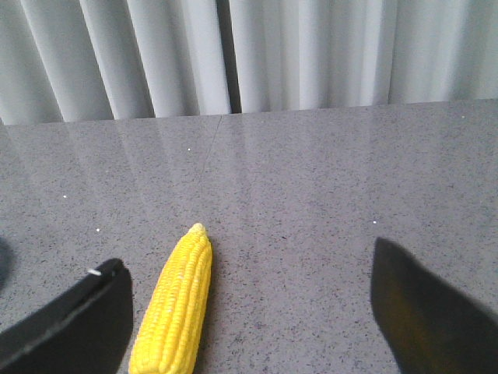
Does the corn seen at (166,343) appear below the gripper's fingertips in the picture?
Yes.

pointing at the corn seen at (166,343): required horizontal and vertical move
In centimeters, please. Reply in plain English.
Slide 6.3 centimeters left and 14.3 centimeters down.

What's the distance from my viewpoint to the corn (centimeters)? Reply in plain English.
28.4 centimeters.

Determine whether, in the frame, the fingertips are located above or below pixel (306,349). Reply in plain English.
In the frame, the fingertips are above pixel (306,349).

